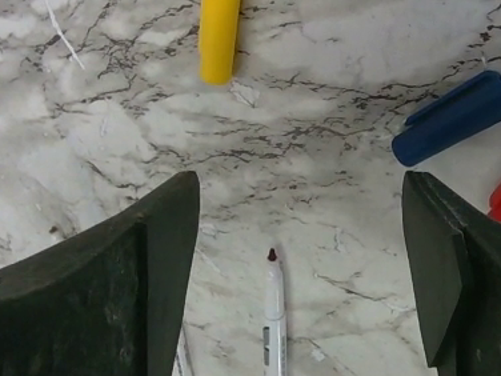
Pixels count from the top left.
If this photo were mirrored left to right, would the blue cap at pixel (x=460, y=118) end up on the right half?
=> no
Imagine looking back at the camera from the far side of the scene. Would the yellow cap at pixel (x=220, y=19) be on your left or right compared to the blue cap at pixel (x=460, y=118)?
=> right
